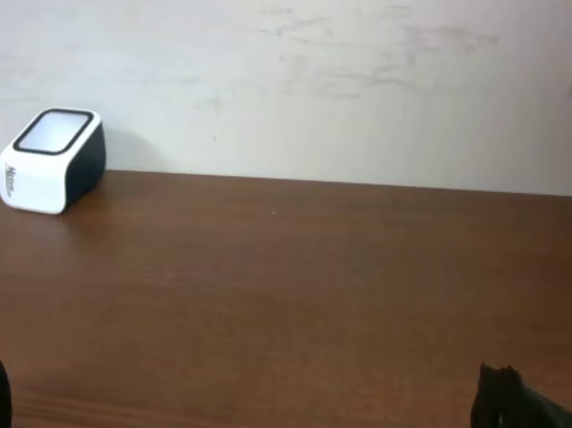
Please report the distance between the lens and the spot at (291, 103).
A) 0.586 m B) 1.122 m
Answer:
A
What's the camera-distance offset of the spot at (468, 36) beyond the spot at (254, 400)?
A) 0.476 m B) 0.252 m
Answer:
B
Which of the two, the spot at (88, 125) or the spot at (134, 351), is further from the camera?
A) the spot at (88, 125) B) the spot at (134, 351)
Answer:
A
Given 0.2 m, is the spot at (261, 335) nearer the camera than that?
A) No B) Yes
Answer:
A
please estimate depth for the spot at (523, 422)
A) 0.046 m B) 0.015 m C) 0.026 m D) 0.082 m
Answer:
D
How much is the distance from the spot at (291, 103) to the spot at (261, 335)?
A) 1.180 m B) 0.620 m C) 2.245 m D) 0.326 m
Answer:
D
